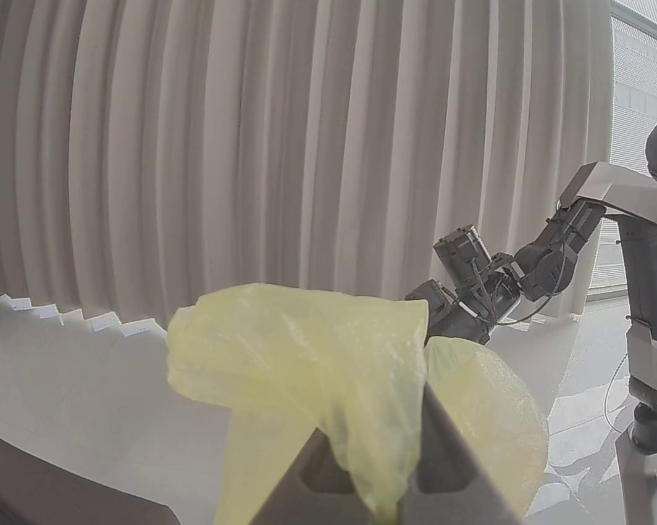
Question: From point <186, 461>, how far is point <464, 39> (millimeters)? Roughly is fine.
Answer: 1865

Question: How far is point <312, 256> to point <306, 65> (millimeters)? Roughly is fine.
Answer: 814

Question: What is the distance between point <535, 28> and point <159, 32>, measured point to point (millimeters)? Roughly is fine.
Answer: 1761

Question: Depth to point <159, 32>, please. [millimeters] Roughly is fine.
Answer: 1070

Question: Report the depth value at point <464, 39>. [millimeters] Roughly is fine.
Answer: 1097

